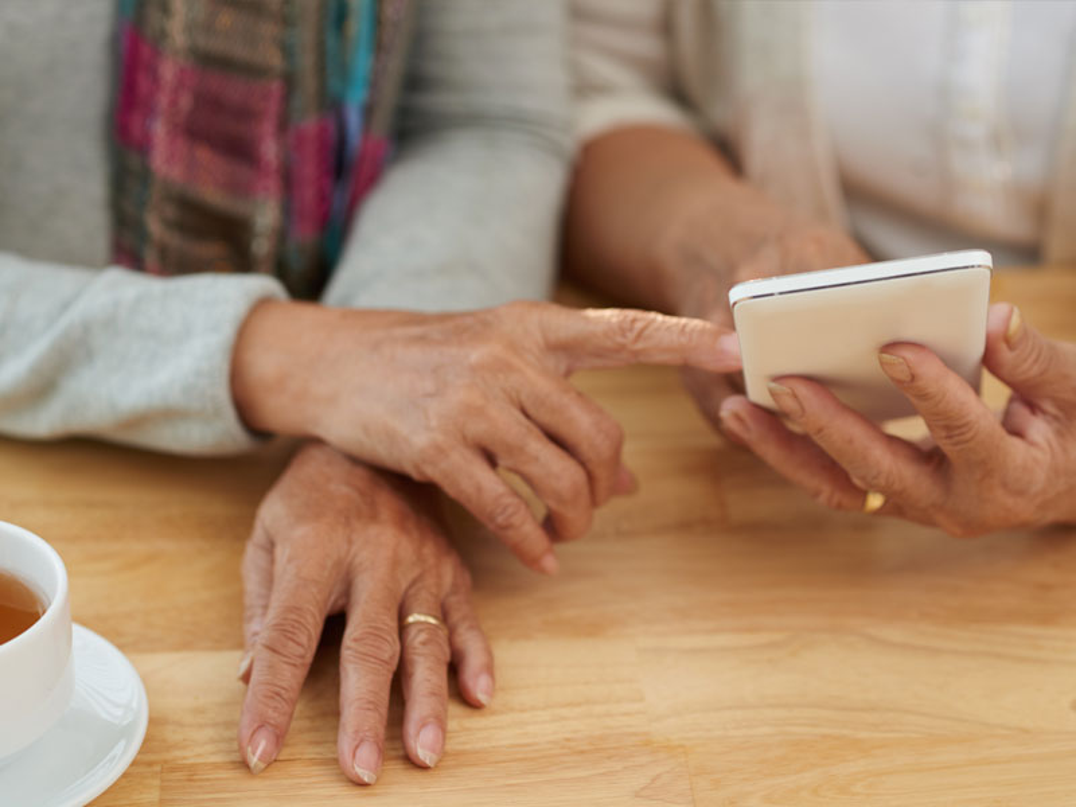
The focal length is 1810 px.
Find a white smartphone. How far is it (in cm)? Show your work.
Location: (864, 324)
Edge pixels: (740, 346), (987, 303)
Size in the image = sqrt((987 - 740)**2 + (346 - 303)**2) = 251 px
True size ~ 7.2 cm
Depth = focal length * true size / size in the image = 1810 * 7.2 / 251 = 51.9 cm
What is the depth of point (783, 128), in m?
0.763
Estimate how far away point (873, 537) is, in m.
0.606
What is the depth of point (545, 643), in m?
0.554
